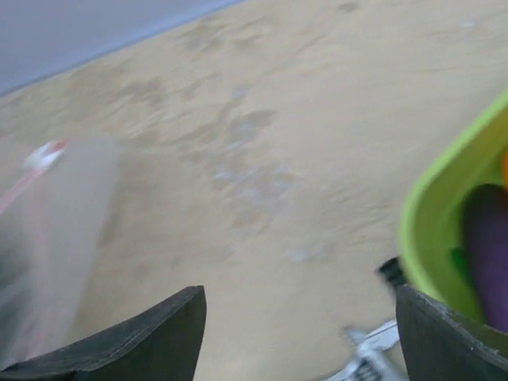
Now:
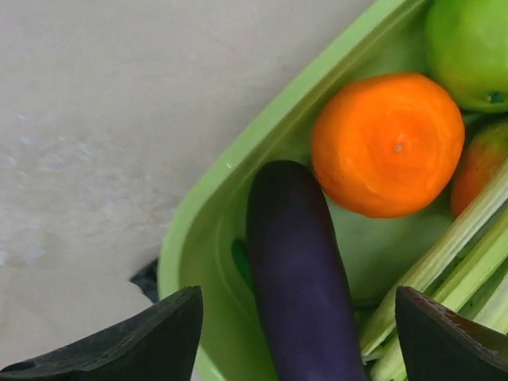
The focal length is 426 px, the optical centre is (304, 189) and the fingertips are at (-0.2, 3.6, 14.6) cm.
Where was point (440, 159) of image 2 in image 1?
out of view
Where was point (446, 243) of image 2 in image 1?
out of view
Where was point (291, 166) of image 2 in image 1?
[492, 189]
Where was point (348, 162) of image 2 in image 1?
out of view
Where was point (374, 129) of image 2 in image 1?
out of view
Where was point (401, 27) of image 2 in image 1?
out of view
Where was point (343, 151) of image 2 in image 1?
out of view
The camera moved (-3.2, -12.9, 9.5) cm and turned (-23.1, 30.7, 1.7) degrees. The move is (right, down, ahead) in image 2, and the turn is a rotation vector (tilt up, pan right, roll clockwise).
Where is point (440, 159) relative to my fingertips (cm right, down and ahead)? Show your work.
In image 1: out of view, so can't triangulate
Estimated depth ≈ 21.9 cm
Right of the camera = (x − centre x) × depth / focal length = (440 − 304) × 21.9 / 426 = 7.0 cm
Down from the camera = (y − centre y) × depth / focal length = (159 − 189) × 21.9 / 426 = -1.5 cm
Offset = (right, down, depth) − fingertips = (7.0, -1.5, 21.9) − (-0.2, 3.6, 14.6) = (7.2, -5.1, 7.3) cm
Between the fingers? no
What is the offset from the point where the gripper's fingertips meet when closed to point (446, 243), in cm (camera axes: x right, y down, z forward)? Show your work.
In image 1: out of view, so can't triangulate
Estimated depth ≈ 21.4 cm
Right of the camera = (x − centre x) × depth / focal length = (446 − 304) × 21.4 / 426 = 7.1 cm
Down from the camera = (y − centre y) × depth / focal length = (243 − 189) × 21.4 / 426 = 2.7 cm
Offset = (right, down, depth) − fingertips = (7.1, 2.7, 21.4) − (-0.2, 3.6, 14.6) = (7.3, -0.9, 6.8) cm
Between the fingers? no
